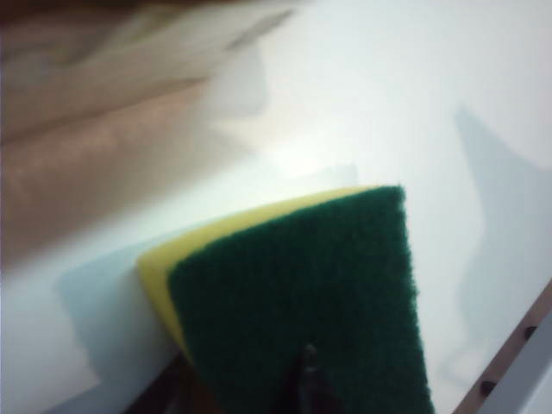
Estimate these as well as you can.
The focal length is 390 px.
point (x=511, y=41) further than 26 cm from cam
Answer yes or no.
No

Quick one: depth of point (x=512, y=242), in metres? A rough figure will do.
About 0.20 m

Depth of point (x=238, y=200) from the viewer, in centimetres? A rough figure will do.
About 11 cm

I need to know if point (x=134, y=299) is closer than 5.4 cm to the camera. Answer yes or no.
No

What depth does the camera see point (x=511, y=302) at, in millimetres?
About 196 mm

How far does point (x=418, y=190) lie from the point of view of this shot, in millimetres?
About 155 mm

